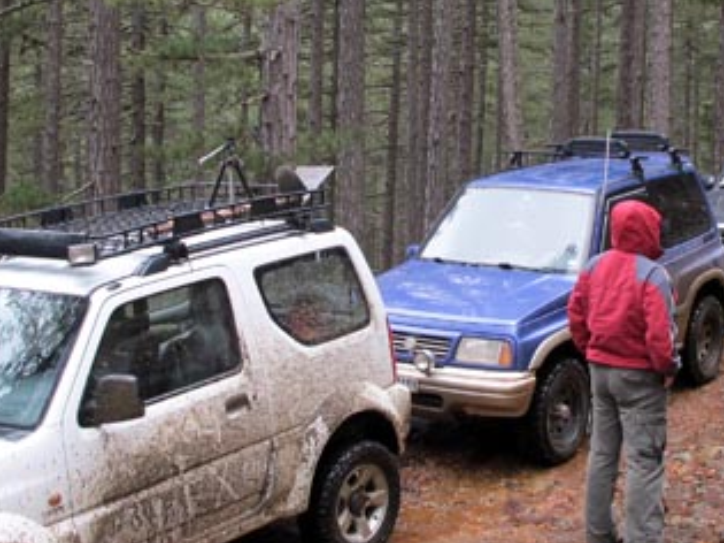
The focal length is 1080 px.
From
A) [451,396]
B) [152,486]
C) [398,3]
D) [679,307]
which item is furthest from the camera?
[398,3]

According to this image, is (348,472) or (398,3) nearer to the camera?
(348,472)

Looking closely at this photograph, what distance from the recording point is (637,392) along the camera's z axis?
5.93 m

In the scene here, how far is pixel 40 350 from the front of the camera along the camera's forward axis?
5.73 m

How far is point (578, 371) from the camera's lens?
812 centimetres

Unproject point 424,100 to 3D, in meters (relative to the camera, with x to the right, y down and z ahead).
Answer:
(1.76, -4.84, 30.38)

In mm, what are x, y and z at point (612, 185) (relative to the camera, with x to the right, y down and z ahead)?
(2143, -734, 9057)

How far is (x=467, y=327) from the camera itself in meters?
7.75

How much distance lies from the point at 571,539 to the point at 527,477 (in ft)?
4.23

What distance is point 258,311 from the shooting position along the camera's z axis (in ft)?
20.7

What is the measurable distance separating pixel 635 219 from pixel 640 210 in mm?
63

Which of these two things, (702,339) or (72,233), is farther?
(702,339)

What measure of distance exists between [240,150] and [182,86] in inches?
718

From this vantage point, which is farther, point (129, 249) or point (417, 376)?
point (417, 376)

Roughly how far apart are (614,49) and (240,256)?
137ft

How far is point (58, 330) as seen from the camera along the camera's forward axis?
574 centimetres

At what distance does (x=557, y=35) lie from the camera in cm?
2233

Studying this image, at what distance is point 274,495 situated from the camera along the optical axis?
6.32 meters

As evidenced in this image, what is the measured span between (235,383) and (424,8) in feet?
78.5

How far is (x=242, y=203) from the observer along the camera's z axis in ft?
22.1

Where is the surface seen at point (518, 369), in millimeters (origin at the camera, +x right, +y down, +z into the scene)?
(1105, 687, 7599)

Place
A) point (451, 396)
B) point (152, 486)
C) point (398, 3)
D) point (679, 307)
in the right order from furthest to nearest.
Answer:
1. point (398, 3)
2. point (679, 307)
3. point (451, 396)
4. point (152, 486)

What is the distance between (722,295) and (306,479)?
5.18 meters
